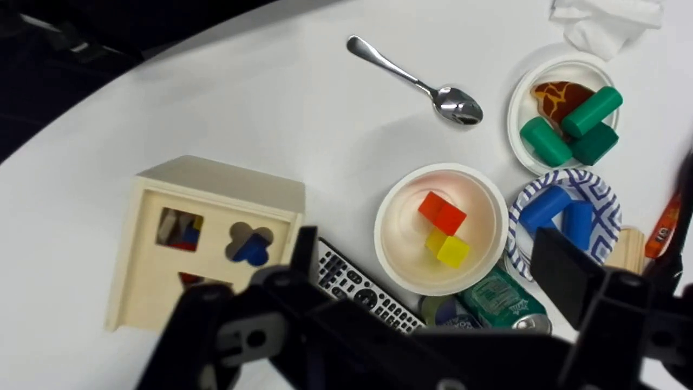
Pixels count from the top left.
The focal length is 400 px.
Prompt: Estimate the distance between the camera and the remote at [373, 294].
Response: ~0.494 metres

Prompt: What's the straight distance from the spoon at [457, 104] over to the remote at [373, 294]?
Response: ~0.249 metres

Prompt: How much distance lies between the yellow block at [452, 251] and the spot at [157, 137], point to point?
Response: ~0.351 metres

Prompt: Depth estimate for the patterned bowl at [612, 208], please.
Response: ~0.476 metres

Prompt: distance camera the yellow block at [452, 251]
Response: ~0.436 metres

